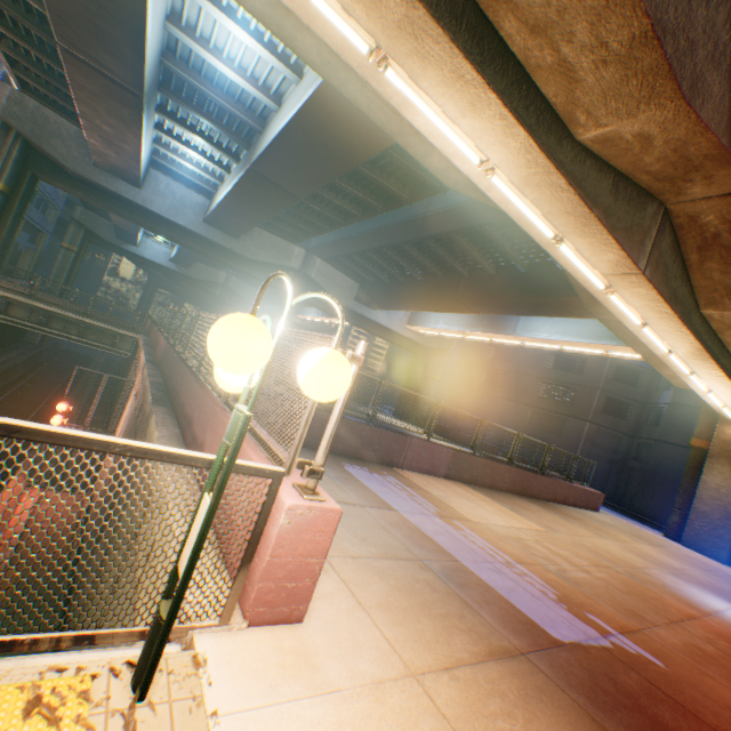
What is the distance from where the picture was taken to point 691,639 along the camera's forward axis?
552 cm

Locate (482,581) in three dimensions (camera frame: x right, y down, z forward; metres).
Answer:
(1.54, 2.85, 4.82)

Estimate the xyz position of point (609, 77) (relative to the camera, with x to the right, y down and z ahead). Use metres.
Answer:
(3.22, -3.80, 4.82)

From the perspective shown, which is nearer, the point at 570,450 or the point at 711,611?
the point at 711,611

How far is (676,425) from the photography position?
26969 mm

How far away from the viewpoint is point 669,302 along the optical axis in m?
8.80

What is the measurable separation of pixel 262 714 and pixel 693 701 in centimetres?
461

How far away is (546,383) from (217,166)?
3312cm

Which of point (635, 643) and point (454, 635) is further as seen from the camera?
point (635, 643)

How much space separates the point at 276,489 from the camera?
2.55 metres

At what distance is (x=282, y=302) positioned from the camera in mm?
43438

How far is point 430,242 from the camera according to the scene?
17297 millimetres

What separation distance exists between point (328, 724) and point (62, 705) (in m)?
1.36

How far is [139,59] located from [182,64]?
2.48m

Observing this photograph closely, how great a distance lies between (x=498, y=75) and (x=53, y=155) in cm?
2215

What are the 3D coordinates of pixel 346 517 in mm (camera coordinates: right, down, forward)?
(-273, 2210, 5297)

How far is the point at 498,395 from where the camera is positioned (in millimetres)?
39750

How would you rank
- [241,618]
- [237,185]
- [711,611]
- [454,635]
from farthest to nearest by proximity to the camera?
1. [237,185]
2. [711,611]
3. [454,635]
4. [241,618]

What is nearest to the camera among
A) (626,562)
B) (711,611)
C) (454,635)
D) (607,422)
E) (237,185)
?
(454,635)

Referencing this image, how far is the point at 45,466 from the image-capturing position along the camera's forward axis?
15898mm

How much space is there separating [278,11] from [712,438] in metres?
22.4

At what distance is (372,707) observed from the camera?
232 centimetres

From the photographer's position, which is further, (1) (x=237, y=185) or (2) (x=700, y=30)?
(1) (x=237, y=185)
